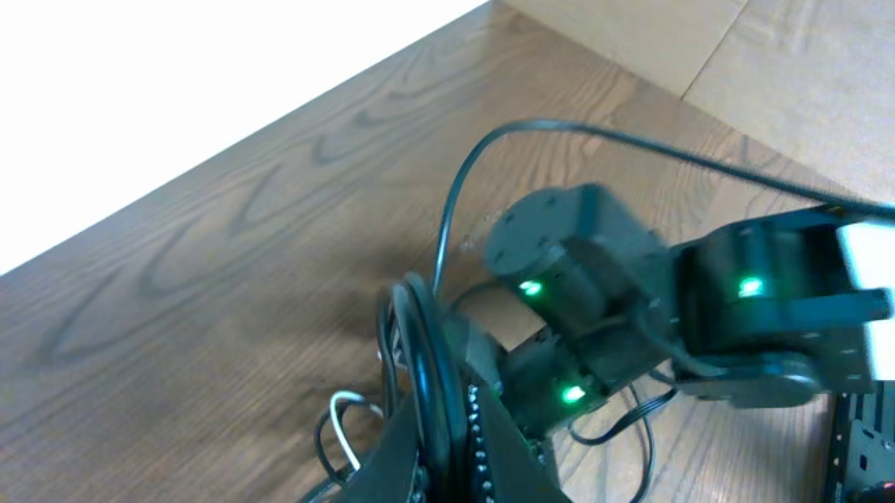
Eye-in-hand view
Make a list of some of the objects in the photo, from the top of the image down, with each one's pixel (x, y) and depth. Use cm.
1. black plastic part: [576, 256]; 21.1 cm
2. black plastic part: [620, 352]; 24.5 cm

